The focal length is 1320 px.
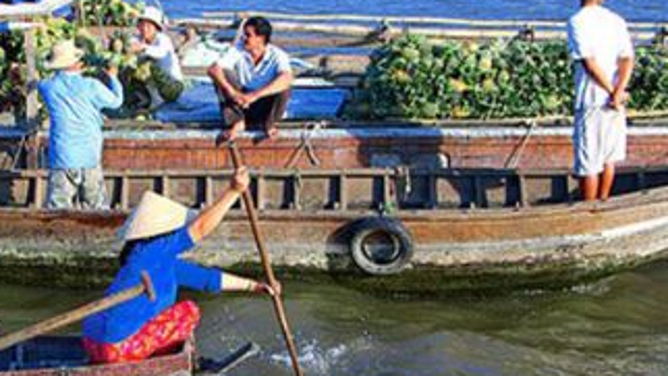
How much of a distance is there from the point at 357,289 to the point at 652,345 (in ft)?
7.81

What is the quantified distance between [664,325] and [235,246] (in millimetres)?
3506

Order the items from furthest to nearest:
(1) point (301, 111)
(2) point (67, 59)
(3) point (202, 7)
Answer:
(3) point (202, 7) → (1) point (301, 111) → (2) point (67, 59)

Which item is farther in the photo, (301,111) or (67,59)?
(301,111)

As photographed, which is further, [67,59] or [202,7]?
[202,7]

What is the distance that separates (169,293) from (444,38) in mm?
8240

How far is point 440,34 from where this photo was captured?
14.1 m

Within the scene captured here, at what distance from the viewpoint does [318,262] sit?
10.9 metres

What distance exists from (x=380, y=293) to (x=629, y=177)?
7.98 ft

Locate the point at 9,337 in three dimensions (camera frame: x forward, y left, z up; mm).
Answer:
(6368, 1593, -735)

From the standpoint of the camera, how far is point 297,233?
10.9m

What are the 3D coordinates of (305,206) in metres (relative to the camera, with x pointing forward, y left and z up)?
(11.37, 0.25, -0.16)

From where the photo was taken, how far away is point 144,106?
12180 mm

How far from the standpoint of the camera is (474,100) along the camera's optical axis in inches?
457

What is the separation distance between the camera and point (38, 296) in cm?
1111

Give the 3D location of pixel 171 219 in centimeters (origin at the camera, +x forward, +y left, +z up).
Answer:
(662, 82, -16)

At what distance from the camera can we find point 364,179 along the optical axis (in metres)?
11.4

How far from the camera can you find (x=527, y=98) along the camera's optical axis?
11731 mm

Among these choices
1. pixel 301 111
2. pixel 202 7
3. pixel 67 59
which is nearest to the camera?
pixel 67 59

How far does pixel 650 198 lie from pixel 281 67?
3178mm

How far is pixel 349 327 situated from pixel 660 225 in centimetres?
270

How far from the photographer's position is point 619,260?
11155 mm

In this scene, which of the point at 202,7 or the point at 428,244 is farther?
the point at 202,7
